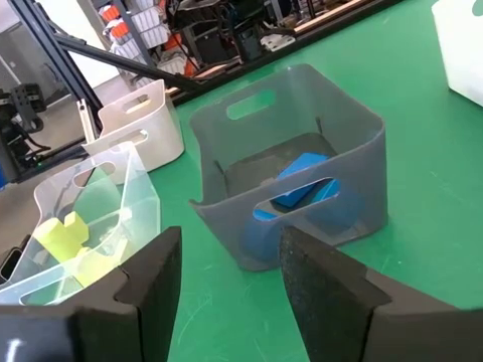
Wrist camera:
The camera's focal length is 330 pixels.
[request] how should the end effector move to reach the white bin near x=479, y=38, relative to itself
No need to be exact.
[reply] 215 mm right, 73 mm up, 188 mm forward
